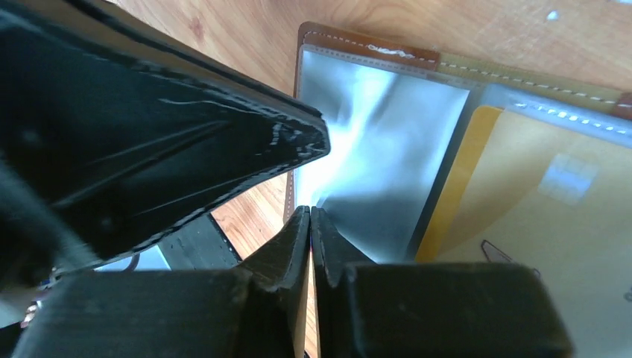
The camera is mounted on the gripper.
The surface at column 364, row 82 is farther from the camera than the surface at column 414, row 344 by 9 cm.
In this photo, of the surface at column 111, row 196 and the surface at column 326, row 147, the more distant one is the surface at column 326, row 147.
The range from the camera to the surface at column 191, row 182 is 10 cm.
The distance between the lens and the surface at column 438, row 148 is 10 cm.
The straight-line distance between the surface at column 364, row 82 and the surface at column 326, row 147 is 3 cm.
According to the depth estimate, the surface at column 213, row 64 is 10 cm from the camera.
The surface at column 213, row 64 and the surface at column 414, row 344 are 9 cm apart.
